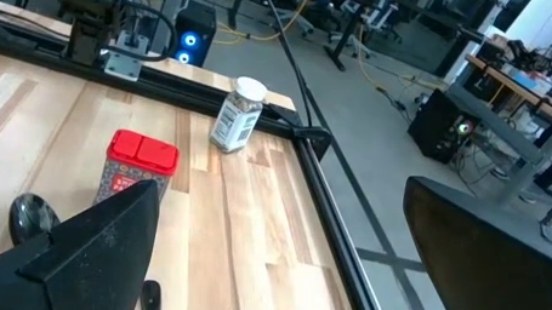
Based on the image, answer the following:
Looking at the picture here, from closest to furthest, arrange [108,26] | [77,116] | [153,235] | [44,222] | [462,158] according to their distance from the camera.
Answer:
[153,235], [44,222], [77,116], [108,26], [462,158]

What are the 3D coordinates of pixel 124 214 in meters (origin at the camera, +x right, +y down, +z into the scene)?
(-0.033, 0.013, 0.084)

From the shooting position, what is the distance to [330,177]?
2501 mm

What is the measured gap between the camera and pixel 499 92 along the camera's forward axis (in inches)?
138.63

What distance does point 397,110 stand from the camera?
4.284 meters

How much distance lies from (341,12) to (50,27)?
15.206 ft

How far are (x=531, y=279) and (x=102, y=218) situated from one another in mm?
82

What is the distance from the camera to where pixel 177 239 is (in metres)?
0.411

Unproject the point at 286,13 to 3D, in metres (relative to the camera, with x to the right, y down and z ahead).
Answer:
(0.125, -1.692, 4.670)

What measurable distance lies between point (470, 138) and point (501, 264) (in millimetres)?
3733

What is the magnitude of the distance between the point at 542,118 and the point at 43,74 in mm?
3340

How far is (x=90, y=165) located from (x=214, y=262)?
180 millimetres

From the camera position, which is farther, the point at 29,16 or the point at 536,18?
the point at 536,18

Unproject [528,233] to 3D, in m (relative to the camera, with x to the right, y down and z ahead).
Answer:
(0.048, 0.015, 0.079)

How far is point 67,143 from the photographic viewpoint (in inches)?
17.79

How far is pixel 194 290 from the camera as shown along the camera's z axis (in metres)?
0.372

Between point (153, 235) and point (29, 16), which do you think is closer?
point (153, 235)

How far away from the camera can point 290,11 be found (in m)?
4.667

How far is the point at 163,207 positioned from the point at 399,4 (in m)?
5.109

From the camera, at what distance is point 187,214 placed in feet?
1.466

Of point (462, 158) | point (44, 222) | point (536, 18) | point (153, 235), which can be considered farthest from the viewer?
point (536, 18)

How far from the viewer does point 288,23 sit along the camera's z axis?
4.712 m
